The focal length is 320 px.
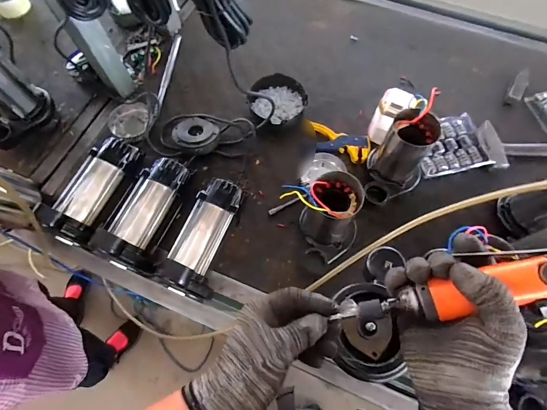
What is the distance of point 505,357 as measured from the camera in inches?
9.74

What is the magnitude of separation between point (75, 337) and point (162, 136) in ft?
1.96

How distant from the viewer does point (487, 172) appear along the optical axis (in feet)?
2.40

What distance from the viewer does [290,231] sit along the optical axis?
0.71 meters

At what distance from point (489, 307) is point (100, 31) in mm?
835

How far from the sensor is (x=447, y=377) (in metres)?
0.27

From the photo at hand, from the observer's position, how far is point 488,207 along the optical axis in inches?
28.63

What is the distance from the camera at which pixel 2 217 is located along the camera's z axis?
0.65 m

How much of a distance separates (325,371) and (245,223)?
0.34m

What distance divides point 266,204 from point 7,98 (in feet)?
1.97

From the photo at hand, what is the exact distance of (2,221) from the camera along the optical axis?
655mm

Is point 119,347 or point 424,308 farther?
point 119,347

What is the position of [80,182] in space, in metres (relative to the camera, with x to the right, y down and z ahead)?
(-0.399, -0.046, 0.669)

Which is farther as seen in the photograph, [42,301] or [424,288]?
[42,301]

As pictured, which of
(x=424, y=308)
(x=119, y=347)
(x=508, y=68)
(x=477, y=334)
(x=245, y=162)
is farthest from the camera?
(x=119, y=347)

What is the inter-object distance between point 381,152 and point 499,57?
52.7cm

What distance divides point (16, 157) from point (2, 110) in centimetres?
10.6

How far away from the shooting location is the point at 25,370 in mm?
658

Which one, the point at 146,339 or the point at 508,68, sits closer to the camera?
the point at 508,68

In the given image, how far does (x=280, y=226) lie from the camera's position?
2.350ft

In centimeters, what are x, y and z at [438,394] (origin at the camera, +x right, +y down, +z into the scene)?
(13.7, 15.7, 26.8)

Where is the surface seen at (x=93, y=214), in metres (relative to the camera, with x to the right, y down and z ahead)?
(-0.364, 0.020, 0.655)

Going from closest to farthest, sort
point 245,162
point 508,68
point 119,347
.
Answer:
point 245,162, point 508,68, point 119,347
